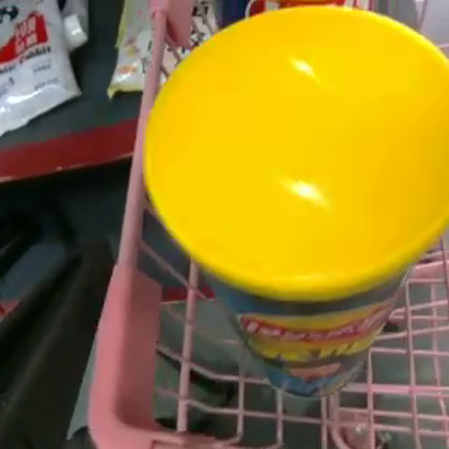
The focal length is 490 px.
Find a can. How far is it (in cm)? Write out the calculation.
Position in the image: (307, 164)
Edges: (158, 97), (421, 254)
Size in pixels = √((421 - 158)² + (254 - 97)²) = 306 px
Real size ≈ 6.4 cm
Depth = focal length × real size / size in pixels = 490 × 6.4 / 306 = 10.2 cm
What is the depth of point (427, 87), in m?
0.098
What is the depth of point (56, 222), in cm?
101.3
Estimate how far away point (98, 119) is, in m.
0.537
